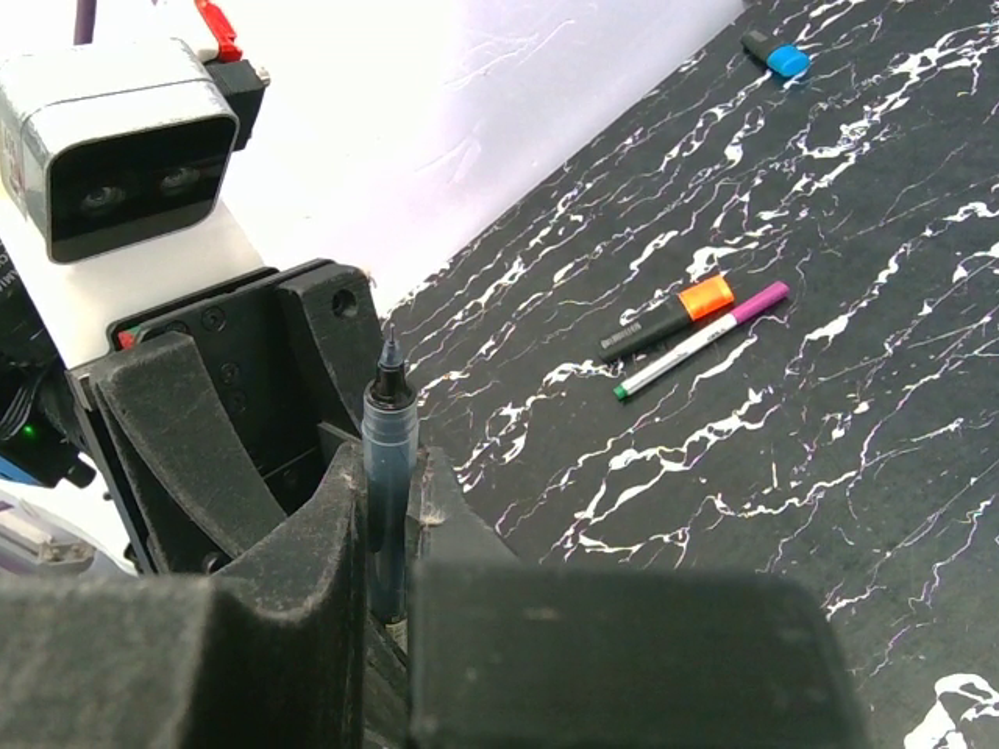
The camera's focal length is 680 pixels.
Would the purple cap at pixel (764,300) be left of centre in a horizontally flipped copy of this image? Yes.
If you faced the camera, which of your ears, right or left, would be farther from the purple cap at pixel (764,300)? Right.
